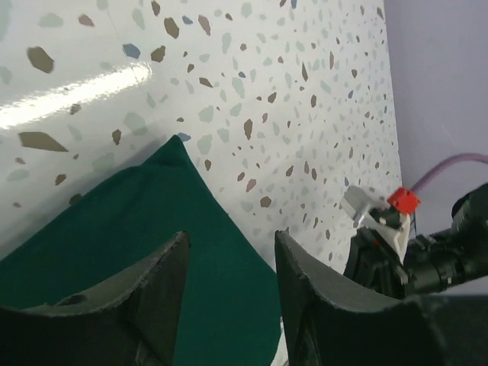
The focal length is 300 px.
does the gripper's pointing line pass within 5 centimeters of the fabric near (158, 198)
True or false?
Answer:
False
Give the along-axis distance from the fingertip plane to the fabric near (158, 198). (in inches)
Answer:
About 3.0 inches
